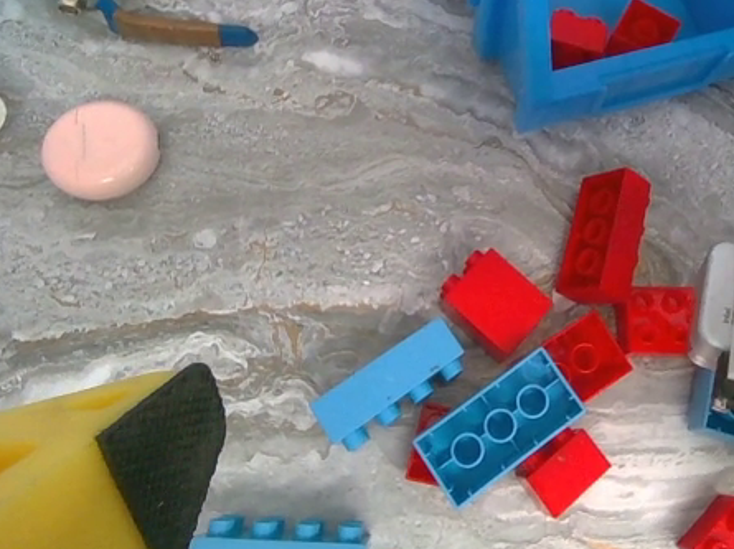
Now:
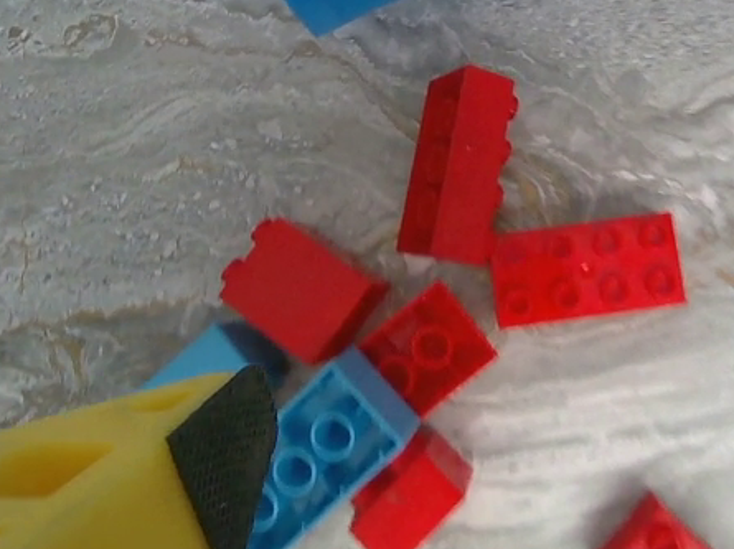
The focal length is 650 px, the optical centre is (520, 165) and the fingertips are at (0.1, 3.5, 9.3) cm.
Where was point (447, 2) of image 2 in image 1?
[591, 128]
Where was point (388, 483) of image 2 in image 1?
[556, 449]
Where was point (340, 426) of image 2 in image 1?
[540, 395]
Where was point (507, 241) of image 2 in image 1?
[639, 292]
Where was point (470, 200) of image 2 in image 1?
[621, 259]
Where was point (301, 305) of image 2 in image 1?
[504, 312]
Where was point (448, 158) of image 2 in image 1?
[612, 227]
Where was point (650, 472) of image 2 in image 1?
[720, 481]
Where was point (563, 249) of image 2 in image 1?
[679, 303]
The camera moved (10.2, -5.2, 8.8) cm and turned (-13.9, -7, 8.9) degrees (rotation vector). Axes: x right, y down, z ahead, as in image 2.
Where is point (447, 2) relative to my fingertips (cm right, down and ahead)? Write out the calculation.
Same point in image 1: (591, 128)
Lens distortion: small
Corrected for the turn = (591, 128) rotated by (13.9, 7, -8.9) degrees = (658, -56)
Parallax in x = 658 − 447 = 211 px
Pixels from centre = 658 − 520 = 138 px
Depth = (focal length × move right − pixels from centre × move ahead) ÷ parallax = (650 × 10.2 − 138 × 8.8) ÷ 211 = (6630 − 1214.4) ÷ 211 = 5415.6 ÷ 211 = 25.7 cm
Right of the camera = (x − centre x) × depth ÷ focal length = (447 − 520) × 25.7 ÷ 650 = -2.9 cm
Down from the camera = (y − centre y) × depth ÷ focal length = (2 − 165) × 25.7 ÷ 650 = -6.4 cm
Offset = (right, down, depth) − fingertips = (-2.9, -6.4, 25.7) − (0.1, 3.5, 9.3) = (-3.0, -9.9, 16.4) cm
Would the fingertips close on that exact spot? no
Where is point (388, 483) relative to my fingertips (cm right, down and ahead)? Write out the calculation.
Same point in image 1: (556, 449)
Lens distortion: small
Corrected for the turn = (556, 449) rotated by (13.9, 7, -8.9) degrees = (661, 265)
Parallax in x = 661 − 388 = 273 px
Pixels from centre = 661 − 520 = 141 px
Depth = (focal length × move right − pixels from centre × move ahead) ÷ parallax = (650 × 10.2 − 141 × 8.8) ÷ 273 = (6630 − 1240.8) ÷ 273 = 5389.2 ÷ 273 = 19.7 cm
Right of the camera = (x − centre x) × depth ÷ focal length = (388 − 520) × 19.7 ÷ 650 = -4.0 cm
Down from the camera = (y − centre y) × depth ÷ focal length = (483 − 165) × 19.7 ÷ 650 = 9.6 cm
Offset = (right, down, depth) − fingertips = (-4.0, 9.6, 19.7) − (0.1, 3.5, 9.3) = (-4.1, 6.1, 10.4) cm
Would the fingertips close on that exact spot? no
